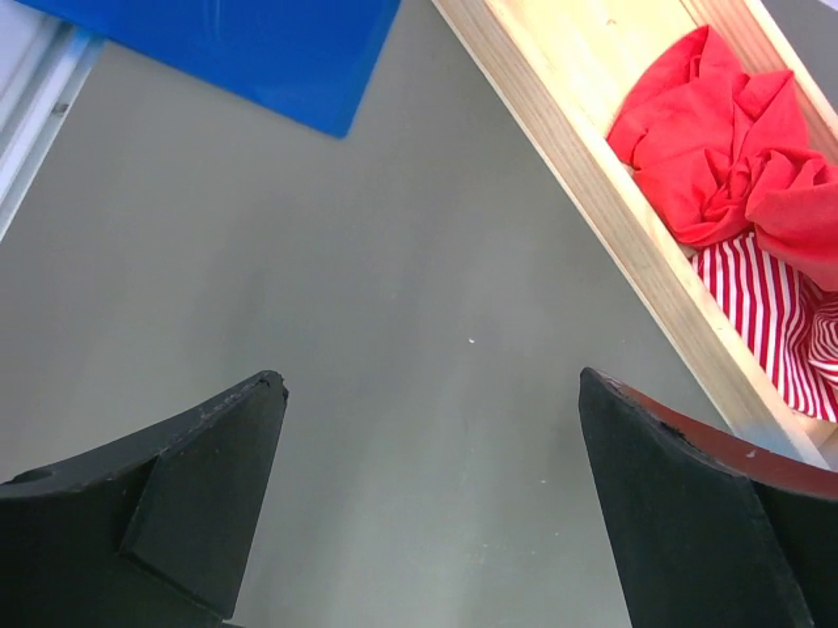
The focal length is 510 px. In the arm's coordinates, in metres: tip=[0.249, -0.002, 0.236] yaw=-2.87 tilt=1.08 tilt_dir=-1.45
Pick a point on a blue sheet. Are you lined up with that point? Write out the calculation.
Blue sheet: at (236, 52)
Where the gripper would land if lowered vertically: (347, 398)
Gap right in the picture ≈ -0.089 m
Gap up in the picture ≈ 0.249 m
Picture right, in the arm's axes = (cos(yaw), sin(yaw)) = (cos(-2.87), sin(-2.87)) = (-0.963, -0.268)
Picture up, in the arm's axes = (-sin(yaw), cos(yaw)) = (0.268, -0.963)
Move = gap right × picture right + gap up × picture up = -0.089 × (-0.963, -0.268) + 0.249 × (0.268, -0.963) = (0.152, -0.216) m
Target = tip + move = (0.249, -0.002) + (0.152, -0.216) = (0.401, -0.218) m
Length of the move = √(0.152² + (-0.216)²) = 0.264 m
Lined up (within 0.02 m)? 0.264 ≥ 0.02, so no
